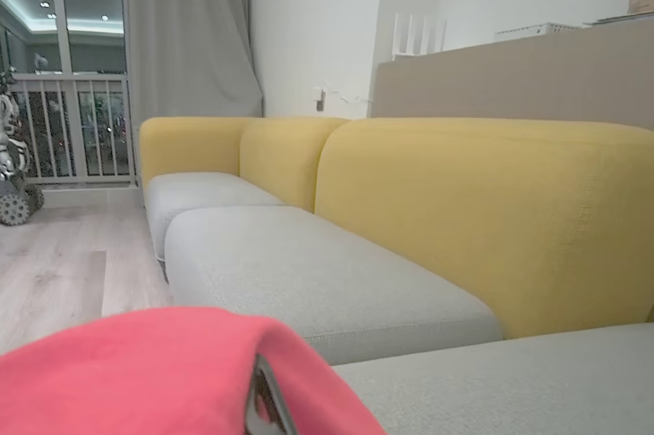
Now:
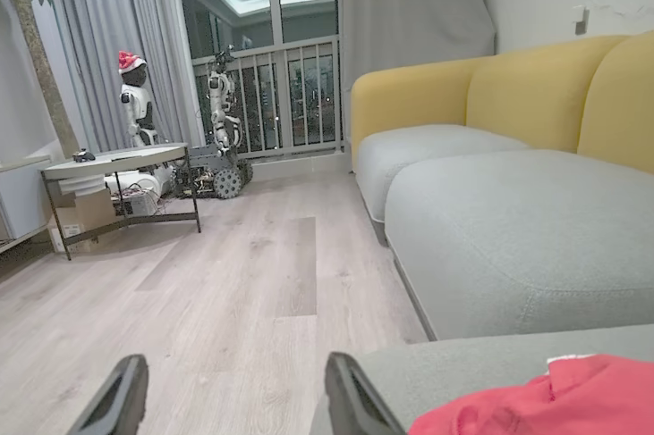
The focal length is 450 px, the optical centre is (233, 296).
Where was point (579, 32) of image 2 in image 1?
[318, 109]
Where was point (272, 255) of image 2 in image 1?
[57, 290]
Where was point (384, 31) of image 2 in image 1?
[172, 79]
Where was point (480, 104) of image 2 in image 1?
[249, 159]
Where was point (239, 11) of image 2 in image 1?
[31, 28]
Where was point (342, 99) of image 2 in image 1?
[132, 137]
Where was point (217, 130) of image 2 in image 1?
[0, 153]
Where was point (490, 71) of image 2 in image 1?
[254, 132]
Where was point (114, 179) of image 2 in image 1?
out of view
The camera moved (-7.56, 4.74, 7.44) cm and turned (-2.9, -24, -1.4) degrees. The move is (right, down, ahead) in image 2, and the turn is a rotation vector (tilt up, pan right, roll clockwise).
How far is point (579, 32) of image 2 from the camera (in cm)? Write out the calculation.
Same point in image 1: (318, 109)
Lens distortion: too large to triangulate
Depth ~ 188.0 cm
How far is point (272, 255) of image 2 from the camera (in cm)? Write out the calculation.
Same point in image 1: (57, 290)
Lens distortion: small
With the camera's turn undone = (57, 290) rotated by (2.9, 24, 1.4) degrees = (254, 266)
Shift in x = 254 - 272 = -18 px
Pixels from centre = 254 - 233 = 21 px
Depth = (focal length * move right - pixels from centre * move ahead) / shift = (450 * (-7.56) - 21 * 7.44) / (-18) = (-3402 - 156.24) / (-18) = -3558.24 / (-18) = 197.7 cm
